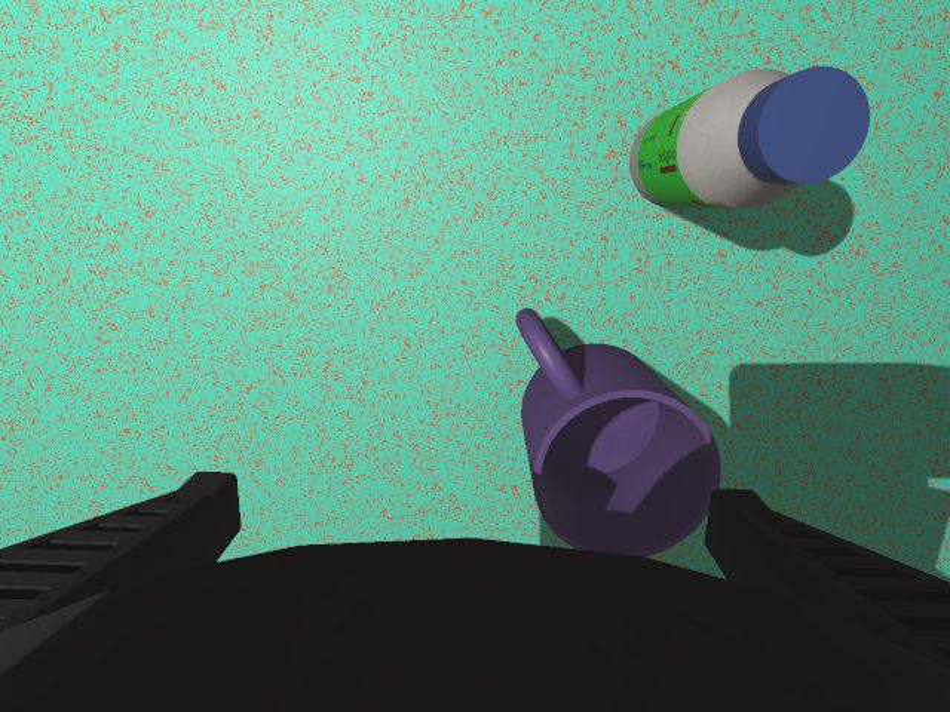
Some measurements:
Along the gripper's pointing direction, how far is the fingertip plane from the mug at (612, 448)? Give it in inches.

About 7.2 inches.

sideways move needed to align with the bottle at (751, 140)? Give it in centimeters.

7.7 centimeters to the right.

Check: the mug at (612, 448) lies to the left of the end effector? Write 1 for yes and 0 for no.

0

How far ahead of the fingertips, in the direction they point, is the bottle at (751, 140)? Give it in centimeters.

About 7.9 centimeters.

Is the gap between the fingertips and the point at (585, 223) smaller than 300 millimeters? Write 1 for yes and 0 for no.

1

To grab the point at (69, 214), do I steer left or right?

Left.

